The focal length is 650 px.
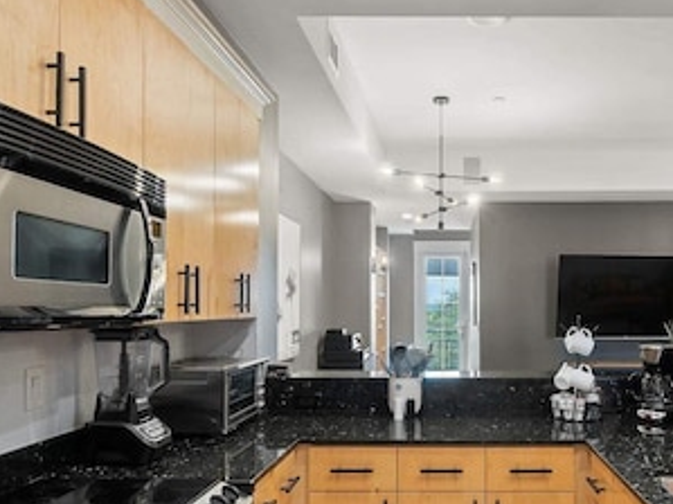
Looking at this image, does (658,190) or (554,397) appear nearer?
(554,397)

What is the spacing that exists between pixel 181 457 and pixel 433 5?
177 centimetres

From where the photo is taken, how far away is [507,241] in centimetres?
649

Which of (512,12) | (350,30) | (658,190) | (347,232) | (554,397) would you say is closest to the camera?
(512,12)

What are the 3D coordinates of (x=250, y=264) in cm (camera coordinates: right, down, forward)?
(-36, 7, 305)

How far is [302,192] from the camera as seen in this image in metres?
5.75

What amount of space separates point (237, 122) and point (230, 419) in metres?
1.21

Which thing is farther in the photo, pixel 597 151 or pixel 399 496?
pixel 597 151

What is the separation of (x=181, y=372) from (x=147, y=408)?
0.32 m

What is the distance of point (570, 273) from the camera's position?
6.19m

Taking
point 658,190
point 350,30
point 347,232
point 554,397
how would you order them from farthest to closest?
point 347,232, point 658,190, point 350,30, point 554,397

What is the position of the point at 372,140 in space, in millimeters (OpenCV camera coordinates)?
(303, -820, 5009)

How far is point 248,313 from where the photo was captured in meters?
2.94

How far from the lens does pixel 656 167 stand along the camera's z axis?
216 inches

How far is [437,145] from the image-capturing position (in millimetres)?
5668

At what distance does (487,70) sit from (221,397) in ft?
8.28

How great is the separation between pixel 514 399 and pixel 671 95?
2.57 meters

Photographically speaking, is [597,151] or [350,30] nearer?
[350,30]

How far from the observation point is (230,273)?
2.77 metres

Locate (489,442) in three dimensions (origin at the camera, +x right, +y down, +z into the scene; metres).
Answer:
(0.60, 0.74, 2.43)

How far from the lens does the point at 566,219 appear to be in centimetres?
640

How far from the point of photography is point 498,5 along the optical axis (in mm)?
2290

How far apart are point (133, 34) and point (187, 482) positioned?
1.27 metres
